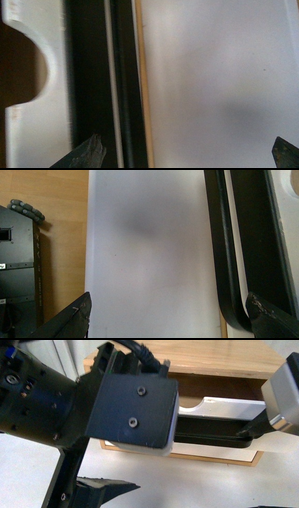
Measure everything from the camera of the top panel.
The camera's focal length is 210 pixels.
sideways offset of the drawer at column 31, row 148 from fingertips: Left: 7.6 cm.
